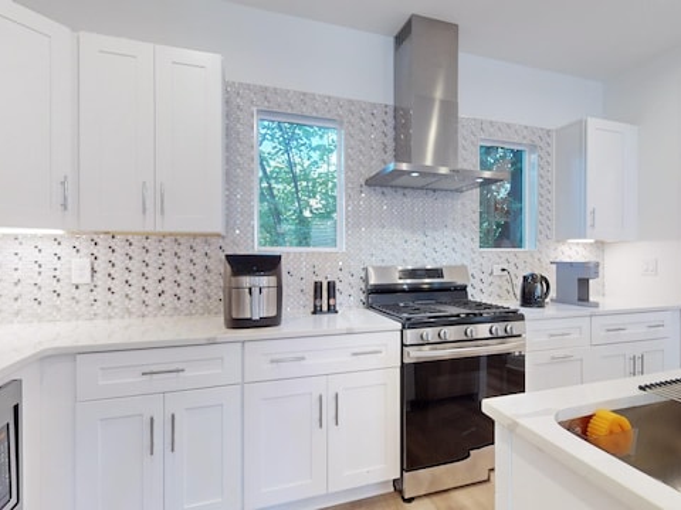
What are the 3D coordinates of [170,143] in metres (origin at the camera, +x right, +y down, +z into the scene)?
(-0.83, -0.55, 1.97)

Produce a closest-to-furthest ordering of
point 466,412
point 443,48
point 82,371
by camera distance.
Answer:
point 82,371 → point 466,412 → point 443,48

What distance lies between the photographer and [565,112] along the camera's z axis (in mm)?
3008

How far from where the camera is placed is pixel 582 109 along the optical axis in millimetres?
3066

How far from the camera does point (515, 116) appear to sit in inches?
113

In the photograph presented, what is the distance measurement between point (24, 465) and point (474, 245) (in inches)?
104

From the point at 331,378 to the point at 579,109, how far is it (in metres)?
3.09

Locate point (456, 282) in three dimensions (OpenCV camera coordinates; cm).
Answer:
(83, 20, 259)

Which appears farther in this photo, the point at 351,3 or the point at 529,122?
the point at 529,122

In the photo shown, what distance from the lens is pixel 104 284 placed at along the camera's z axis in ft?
7.12

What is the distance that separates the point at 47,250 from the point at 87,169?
1.78ft

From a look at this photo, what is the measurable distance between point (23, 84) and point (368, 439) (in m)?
2.23

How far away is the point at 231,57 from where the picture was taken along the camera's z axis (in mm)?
2332

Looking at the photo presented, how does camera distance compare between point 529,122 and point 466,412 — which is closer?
point 466,412

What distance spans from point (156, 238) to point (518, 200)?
2.65m

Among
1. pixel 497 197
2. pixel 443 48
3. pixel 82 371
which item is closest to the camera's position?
pixel 82 371

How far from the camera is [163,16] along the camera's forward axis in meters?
2.26

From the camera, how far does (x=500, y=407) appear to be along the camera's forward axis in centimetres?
83

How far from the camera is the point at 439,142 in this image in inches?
92.2

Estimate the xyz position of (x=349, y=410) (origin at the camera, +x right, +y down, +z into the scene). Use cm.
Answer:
(6, 77, 186)

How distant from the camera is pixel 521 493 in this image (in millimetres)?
753

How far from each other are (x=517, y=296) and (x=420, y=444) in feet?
4.83

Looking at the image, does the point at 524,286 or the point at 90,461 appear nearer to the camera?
the point at 90,461
